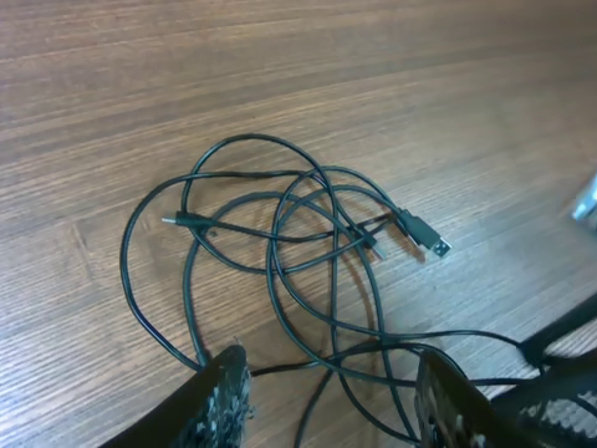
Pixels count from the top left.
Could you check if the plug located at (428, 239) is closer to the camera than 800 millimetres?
yes

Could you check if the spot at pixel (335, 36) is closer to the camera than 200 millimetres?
no

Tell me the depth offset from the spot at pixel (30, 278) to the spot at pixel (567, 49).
217 millimetres

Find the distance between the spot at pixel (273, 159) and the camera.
302 millimetres

